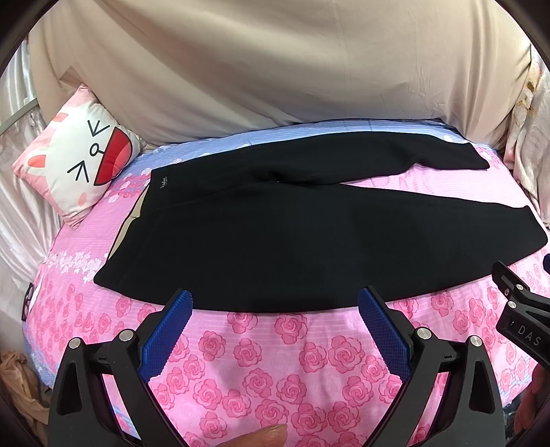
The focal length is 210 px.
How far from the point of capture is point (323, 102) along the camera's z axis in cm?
43.0

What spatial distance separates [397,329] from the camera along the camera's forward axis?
0.070 meters

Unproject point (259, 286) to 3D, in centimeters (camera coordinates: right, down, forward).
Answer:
(-1.9, 6.1, 22.2)

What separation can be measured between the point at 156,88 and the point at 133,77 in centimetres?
8.5

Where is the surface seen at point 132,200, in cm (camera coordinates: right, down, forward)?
(-34.2, -7.1, 41.2)

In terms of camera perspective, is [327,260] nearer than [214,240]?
Yes

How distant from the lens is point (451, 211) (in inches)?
9.72

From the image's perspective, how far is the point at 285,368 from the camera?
0.161 metres

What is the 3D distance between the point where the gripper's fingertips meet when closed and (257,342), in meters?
0.090

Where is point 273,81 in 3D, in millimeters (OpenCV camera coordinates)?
(-8, -332, 387)

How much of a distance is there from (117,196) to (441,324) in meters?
0.694

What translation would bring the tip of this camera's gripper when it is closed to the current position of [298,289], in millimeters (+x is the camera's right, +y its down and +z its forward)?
(22, 27, 83)

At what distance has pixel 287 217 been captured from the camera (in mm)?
282

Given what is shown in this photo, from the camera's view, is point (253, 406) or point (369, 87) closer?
point (253, 406)

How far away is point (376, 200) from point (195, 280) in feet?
0.887

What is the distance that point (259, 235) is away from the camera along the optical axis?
0.270 metres

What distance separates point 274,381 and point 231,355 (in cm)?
4.8

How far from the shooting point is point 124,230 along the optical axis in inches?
13.24

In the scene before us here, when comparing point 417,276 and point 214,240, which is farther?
point 214,240

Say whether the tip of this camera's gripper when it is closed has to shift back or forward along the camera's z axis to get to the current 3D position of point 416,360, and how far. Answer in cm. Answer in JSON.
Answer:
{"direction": "back", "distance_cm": 7.8}

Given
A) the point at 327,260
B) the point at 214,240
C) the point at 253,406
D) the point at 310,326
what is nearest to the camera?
the point at 253,406

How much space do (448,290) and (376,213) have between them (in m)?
0.142

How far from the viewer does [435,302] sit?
0.171 m

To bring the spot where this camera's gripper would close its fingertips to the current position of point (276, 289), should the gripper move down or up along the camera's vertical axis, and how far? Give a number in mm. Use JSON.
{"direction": "down", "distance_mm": 27}

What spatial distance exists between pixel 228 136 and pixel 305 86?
25.4 centimetres

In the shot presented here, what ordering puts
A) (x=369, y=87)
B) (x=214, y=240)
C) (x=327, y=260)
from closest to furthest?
(x=327, y=260) → (x=214, y=240) → (x=369, y=87)

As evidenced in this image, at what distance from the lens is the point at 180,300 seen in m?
0.097
